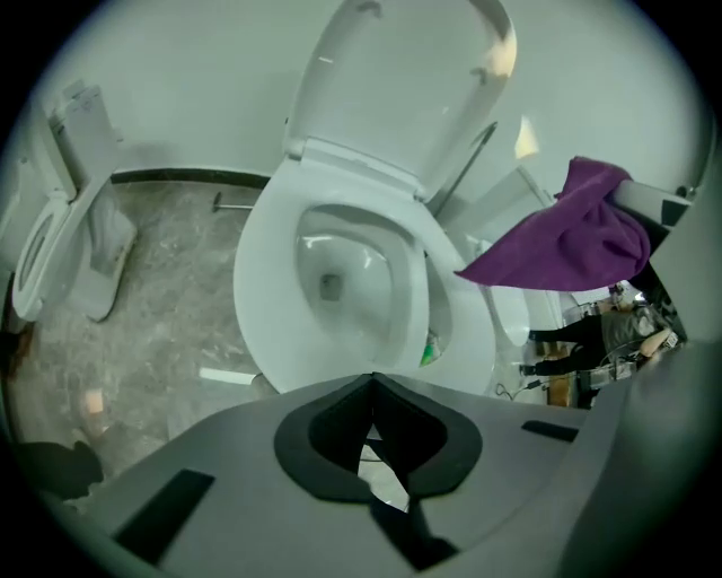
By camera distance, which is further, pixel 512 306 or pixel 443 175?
pixel 512 306

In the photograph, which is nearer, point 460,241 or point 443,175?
point 443,175

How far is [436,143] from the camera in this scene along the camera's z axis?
1.142 feet

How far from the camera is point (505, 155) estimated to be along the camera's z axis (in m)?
0.56

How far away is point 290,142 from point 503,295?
92.1 cm

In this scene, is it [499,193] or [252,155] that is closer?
[499,193]

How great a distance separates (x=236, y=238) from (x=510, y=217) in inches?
46.13

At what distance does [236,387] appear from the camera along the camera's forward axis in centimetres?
49.4

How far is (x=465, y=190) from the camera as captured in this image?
30.24 inches

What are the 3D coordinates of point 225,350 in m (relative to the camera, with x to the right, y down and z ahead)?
(-0.544, 0.237, 0.520)

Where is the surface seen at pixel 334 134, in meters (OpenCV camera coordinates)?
(-0.080, -0.368, 0.325)

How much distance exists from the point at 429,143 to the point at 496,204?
377 mm

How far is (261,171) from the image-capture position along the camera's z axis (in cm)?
68.6

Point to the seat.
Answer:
(265, 261)

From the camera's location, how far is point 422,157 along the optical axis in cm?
38.3

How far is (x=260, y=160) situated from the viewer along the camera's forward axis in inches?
24.92

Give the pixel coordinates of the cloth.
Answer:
[575, 231]

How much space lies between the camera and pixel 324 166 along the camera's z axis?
353 mm

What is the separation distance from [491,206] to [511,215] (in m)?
0.09
